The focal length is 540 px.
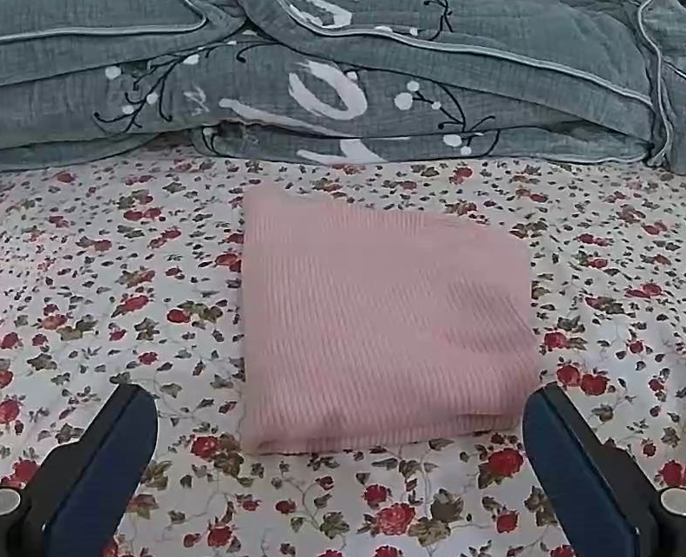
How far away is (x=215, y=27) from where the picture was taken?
60.2cm

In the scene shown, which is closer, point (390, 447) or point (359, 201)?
point (390, 447)

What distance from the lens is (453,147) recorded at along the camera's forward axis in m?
0.641

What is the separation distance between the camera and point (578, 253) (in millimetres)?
490

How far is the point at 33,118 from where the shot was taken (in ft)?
1.851

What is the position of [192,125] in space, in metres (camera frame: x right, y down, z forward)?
(-0.187, -0.189, 0.628)

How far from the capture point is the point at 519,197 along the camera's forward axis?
0.580 meters

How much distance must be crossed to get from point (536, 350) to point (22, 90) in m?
0.623

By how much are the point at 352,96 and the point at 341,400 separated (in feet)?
1.374

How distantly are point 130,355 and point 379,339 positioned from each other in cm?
18.9

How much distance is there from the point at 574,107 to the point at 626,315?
33.4 cm

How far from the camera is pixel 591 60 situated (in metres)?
0.602

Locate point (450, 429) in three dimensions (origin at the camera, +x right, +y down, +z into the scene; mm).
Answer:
(66, 93, 316)

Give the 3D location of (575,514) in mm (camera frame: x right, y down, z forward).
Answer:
(45, 46, 89)

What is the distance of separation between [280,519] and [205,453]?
6.4 cm

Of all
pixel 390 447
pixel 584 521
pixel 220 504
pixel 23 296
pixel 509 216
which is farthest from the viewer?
pixel 509 216

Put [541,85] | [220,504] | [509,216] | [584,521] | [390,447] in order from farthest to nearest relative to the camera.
[541,85]
[509,216]
[390,447]
[220,504]
[584,521]

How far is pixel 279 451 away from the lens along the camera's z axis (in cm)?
30.7

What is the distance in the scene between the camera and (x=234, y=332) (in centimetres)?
40.1

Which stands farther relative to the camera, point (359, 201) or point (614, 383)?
point (359, 201)

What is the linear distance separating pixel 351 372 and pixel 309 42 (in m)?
0.456

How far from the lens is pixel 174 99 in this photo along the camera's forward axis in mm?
587

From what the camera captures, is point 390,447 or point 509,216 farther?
point 509,216
